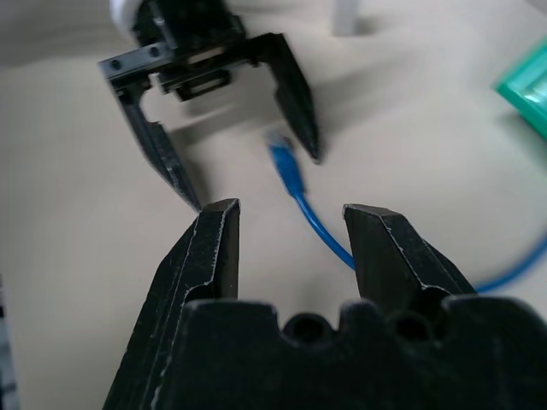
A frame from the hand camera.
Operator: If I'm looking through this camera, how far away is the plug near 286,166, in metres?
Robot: 0.193 m.
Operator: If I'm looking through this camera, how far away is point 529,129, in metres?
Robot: 0.206 m.
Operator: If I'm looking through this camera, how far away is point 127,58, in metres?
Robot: 0.164 m.
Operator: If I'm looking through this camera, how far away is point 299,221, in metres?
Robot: 0.183 m.
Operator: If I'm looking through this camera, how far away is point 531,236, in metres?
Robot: 0.175 m.
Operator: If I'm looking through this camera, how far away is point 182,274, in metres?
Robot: 0.065 m.
